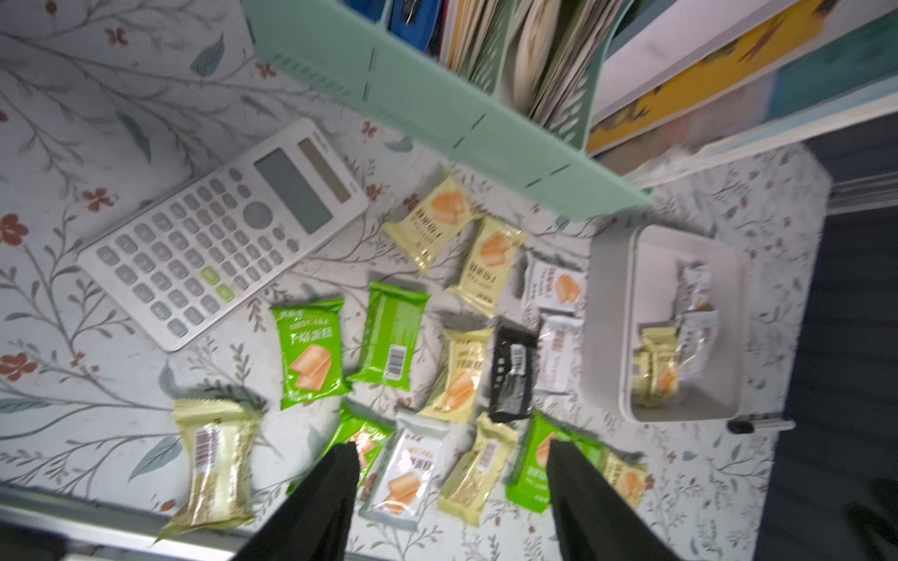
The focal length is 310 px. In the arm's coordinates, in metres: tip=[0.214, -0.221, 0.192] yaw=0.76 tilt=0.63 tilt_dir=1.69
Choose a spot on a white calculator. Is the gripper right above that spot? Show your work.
White calculator: pixel (201, 250)
Spot straight below the gripper: (363, 352)
Gap right in the image: about -0.108 m
Gap up in the image: about 0.072 m
Image right, in the arm's axes = (cos(yaw), sin(yaw)) = (cos(0.76), sin(0.76)) = (0.725, 0.689)
Image up, in the arm's axes = (-sin(yaw), cos(yaw)) = (-0.689, 0.725)
Move = gap right * image right + gap up * image up = -0.108 * (0.725, 0.689) + 0.072 * (-0.689, 0.725) = (-0.128, -0.022) m
Goal = tip + move = (0.214, -0.221) + (-0.128, -0.022) = (0.086, -0.243) m
Length of the move = sqrt((-0.128)^2 + (-0.022)^2) = 0.130 m
Lined up (within 0.02 m)? 0.130 >= 0.02, so no
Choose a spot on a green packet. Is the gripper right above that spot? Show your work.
Green packet: pixel (397, 305)
Spot straight below the gripper: (363, 352)
Gap right in the image: about 0.027 m
Gap up in the image: about 0.035 m
Image right, in the arm's axes = (cos(yaw), sin(yaw)) = (cos(0.76), sin(0.76)) = (0.725, 0.689)
Image up, in the arm's axes = (-sin(yaw), cos(yaw)) = (-0.689, 0.725)
Move = gap right * image right + gap up * image up = 0.027 * (0.725, 0.689) + 0.035 * (-0.689, 0.725) = (-0.005, 0.044) m
Goal = tip + move = (0.214, -0.221) + (-0.005, 0.044) = (0.209, -0.177) m
Length of the move = sqrt((-0.005)^2 + 0.044^2) = 0.044 m
Lined up (within 0.02 m)? 0.044 >= 0.02, so no
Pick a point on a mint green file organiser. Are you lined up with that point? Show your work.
Mint green file organiser: pixel (341, 53)
Spot straight below the gripper: (363, 352)
Gap right in the image: about -0.021 m
Gap up in the image: about 0.194 m
Image right, in the arm's axes = (cos(yaw), sin(yaw)) = (cos(0.76), sin(0.76)) = (0.725, 0.689)
Image up, in the arm's axes = (-sin(yaw), cos(yaw)) = (-0.689, 0.725)
Move = gap right * image right + gap up * image up = -0.021 * (0.725, 0.689) + 0.194 * (-0.689, 0.725) = (-0.149, 0.126) m
Goal = tip + move = (0.214, -0.221) + (-0.149, 0.126) = (0.065, -0.095) m
Length of the move = sqrt((-0.149)^2 + 0.126^2) = 0.195 m
Lined up (within 0.02 m)? 0.195 >= 0.02, so no
